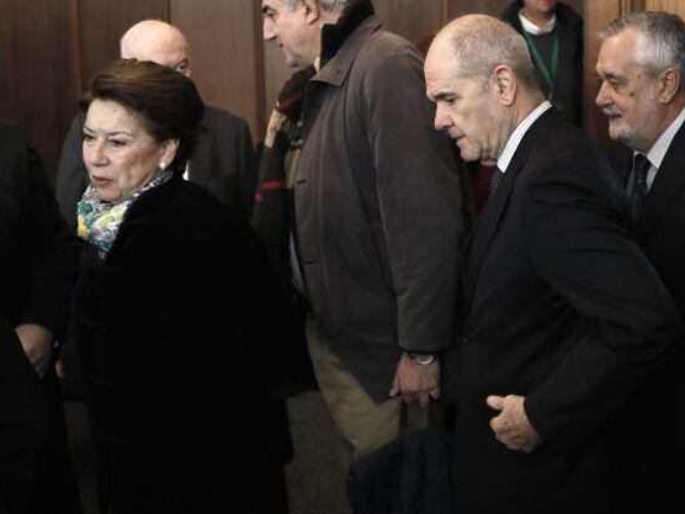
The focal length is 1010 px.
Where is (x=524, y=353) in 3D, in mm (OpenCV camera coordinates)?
(351, 186, 1950)

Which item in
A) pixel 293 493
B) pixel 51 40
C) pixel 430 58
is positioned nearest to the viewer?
pixel 430 58

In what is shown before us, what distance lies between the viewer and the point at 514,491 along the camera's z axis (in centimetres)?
199

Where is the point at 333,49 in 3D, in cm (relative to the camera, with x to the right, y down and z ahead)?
(-2, -54, 262)

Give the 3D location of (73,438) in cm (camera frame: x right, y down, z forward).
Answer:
(-118, 79, 437)

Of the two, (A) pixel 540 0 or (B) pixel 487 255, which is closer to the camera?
(B) pixel 487 255

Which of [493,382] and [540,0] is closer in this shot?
[493,382]

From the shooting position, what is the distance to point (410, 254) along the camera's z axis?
2.42 meters

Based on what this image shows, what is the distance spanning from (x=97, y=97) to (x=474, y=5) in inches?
103

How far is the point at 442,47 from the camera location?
207cm

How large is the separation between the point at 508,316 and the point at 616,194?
305 millimetres

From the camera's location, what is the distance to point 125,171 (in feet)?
7.22

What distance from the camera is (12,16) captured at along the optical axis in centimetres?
471

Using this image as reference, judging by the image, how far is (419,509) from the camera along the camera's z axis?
7.00 feet

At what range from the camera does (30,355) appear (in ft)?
7.48

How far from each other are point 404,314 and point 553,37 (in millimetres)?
1837

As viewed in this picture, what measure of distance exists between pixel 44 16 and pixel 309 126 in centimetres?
254

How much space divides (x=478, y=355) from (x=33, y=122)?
11.2 feet

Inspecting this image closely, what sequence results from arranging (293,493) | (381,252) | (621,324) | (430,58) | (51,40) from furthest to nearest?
1. (51,40)
2. (293,493)
3. (381,252)
4. (430,58)
5. (621,324)

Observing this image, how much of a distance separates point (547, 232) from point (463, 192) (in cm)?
79

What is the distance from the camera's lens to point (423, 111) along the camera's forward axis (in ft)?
8.04

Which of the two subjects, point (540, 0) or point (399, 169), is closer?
point (399, 169)

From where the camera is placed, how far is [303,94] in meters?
2.76
